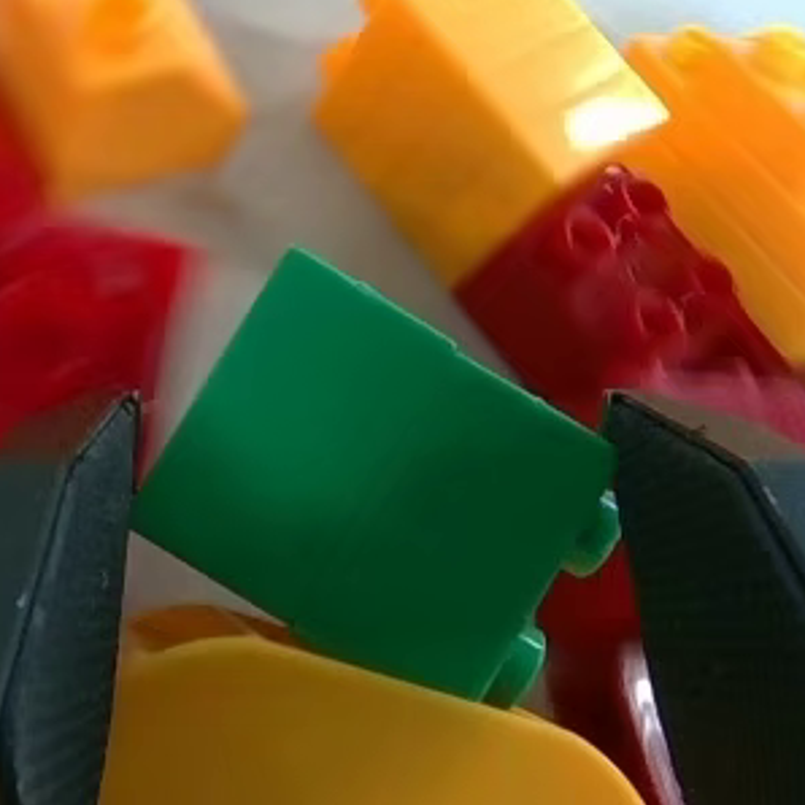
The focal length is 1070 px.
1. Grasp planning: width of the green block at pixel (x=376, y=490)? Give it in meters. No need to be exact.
0.04 m
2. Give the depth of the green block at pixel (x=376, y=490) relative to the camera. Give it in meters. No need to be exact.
0.10 m
